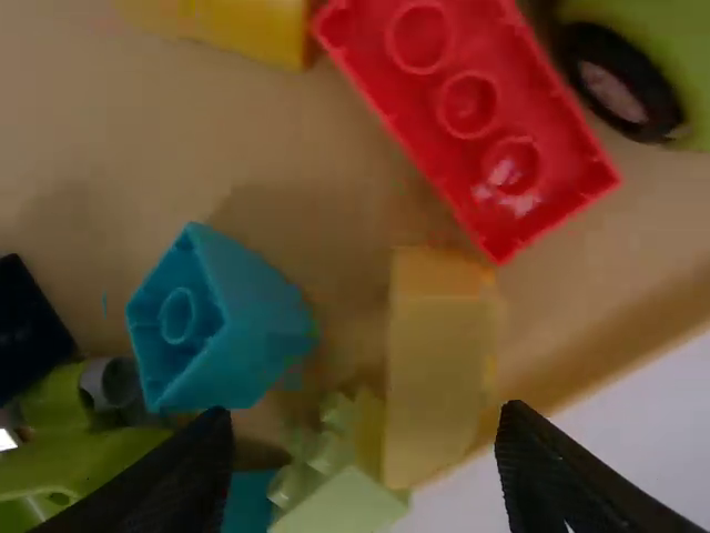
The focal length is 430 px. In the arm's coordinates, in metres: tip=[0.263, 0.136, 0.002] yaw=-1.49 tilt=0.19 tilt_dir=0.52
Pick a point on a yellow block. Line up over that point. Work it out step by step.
Yellow block: pixel (438, 360)
Where the gripper would land: (374, 362)
Error right in the picture: about 0.014 m
Error up in the picture: about 0.017 m
Picture right, in the arm's axes = (cos(yaw), sin(yaw)) = (cos(-1.49), sin(-1.49)) = (0.081, -0.997)
Picture up, in the arm's axes = (-sin(yaw), cos(yaw)) = (0.997, 0.081)
Move = error right * picture right + error up * picture up = 0.014 * (0.081, -0.997) + 0.017 * (0.997, 0.081) = (0.018, -0.013) m
Goal = tip + move = (0.263, 0.136) + (0.018, -0.013) = (0.281, 0.123) m
Length of the move = sqrt(0.018^2 + (-0.013)^2) = 0.022 m
Lined up already (within 0.02 m)? 0.022 >= 0.02, so no
